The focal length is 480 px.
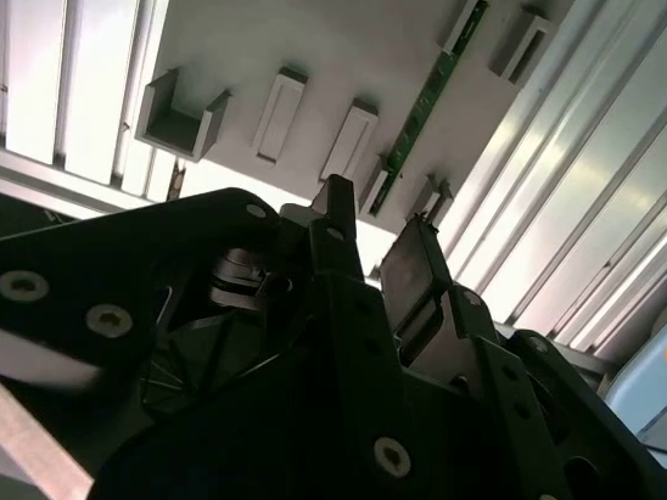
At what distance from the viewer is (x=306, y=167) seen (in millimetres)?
318

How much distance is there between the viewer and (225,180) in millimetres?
336

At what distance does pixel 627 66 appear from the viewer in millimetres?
283

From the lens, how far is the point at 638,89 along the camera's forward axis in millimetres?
290

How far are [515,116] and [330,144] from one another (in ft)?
0.39

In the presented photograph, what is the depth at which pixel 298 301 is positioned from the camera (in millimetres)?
110

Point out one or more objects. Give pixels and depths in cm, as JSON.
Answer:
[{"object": "ram", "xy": [424, 99], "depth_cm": 28.7}]

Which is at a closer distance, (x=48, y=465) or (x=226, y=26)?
(x=48, y=465)

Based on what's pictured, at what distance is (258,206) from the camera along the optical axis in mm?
113

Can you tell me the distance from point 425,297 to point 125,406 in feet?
0.27

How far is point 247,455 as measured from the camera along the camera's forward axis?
0.06 metres

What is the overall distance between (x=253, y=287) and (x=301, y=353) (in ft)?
0.10

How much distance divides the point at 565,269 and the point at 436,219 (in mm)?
123

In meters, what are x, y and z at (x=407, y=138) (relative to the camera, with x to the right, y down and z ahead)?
(0.045, -0.068, 0.291)

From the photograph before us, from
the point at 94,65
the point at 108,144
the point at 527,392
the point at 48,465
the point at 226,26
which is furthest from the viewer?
the point at 108,144

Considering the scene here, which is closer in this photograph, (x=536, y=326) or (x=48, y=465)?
(x=48, y=465)

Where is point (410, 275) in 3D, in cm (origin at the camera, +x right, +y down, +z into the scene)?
(2.2, 0.7, 13.9)

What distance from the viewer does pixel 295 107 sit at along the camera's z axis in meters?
0.29
